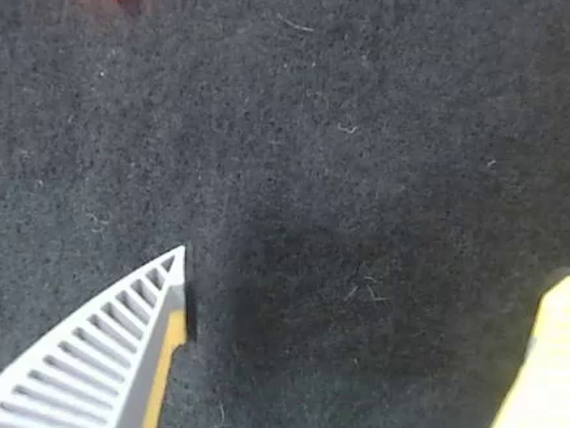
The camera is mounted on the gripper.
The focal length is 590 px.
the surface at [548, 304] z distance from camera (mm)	137
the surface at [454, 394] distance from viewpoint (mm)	143
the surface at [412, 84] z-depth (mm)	143
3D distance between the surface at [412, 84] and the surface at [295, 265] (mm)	51
